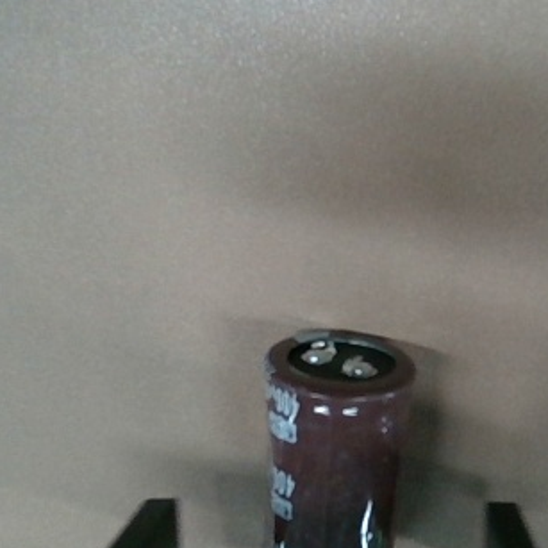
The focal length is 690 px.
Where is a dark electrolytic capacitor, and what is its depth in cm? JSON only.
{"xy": [338, 391], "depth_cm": 12.7}
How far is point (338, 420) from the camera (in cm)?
12.7
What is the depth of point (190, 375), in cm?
15.8
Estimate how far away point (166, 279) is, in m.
0.151
